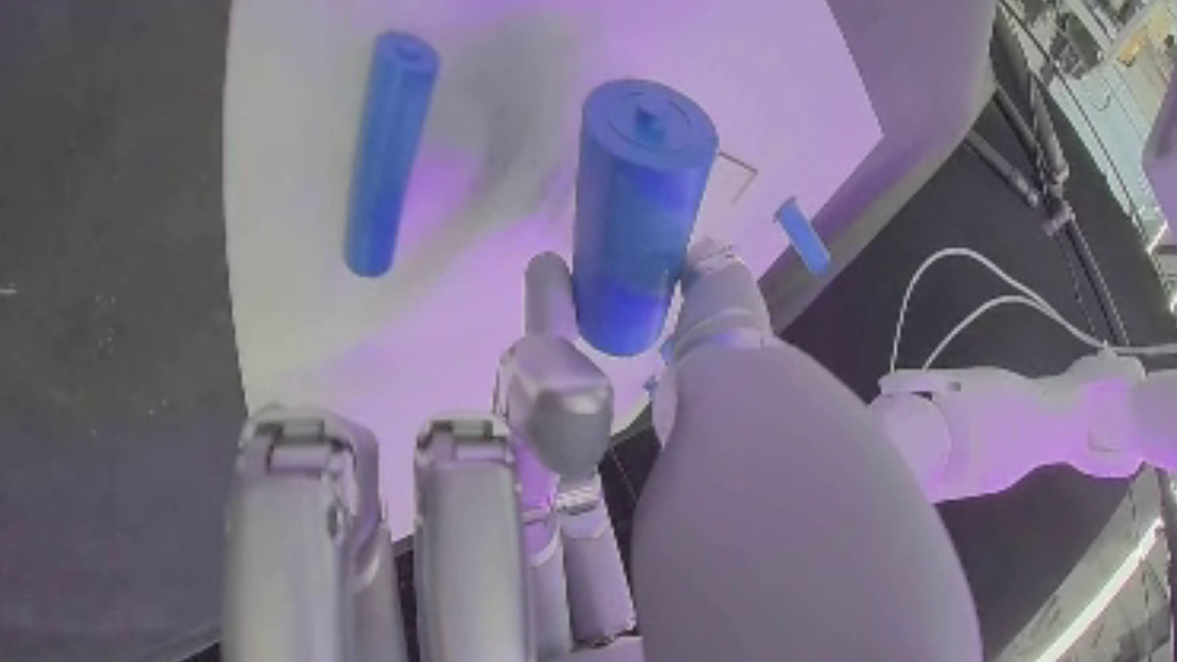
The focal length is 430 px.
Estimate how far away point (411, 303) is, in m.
0.140
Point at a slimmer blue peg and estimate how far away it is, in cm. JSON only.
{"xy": [383, 147], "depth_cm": 7.6}
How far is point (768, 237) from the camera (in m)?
0.308
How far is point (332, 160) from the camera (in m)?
0.084
